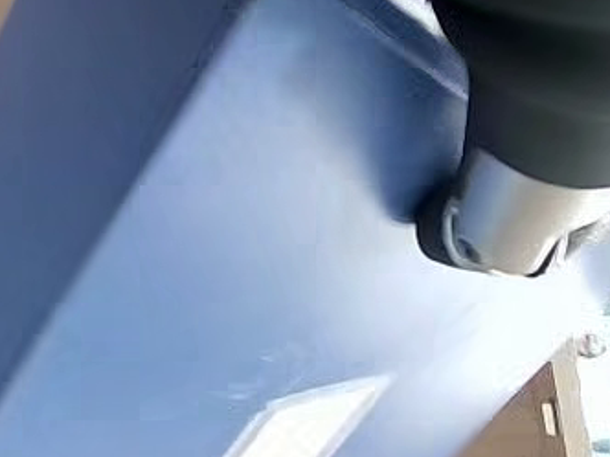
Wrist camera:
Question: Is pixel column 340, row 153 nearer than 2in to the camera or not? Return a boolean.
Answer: False

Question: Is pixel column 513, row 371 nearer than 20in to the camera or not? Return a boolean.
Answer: True

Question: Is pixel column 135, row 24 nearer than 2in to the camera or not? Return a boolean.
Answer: False

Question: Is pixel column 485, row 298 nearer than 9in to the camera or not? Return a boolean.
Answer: True

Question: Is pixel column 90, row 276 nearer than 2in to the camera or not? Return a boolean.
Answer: False

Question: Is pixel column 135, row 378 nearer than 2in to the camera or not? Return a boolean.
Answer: False

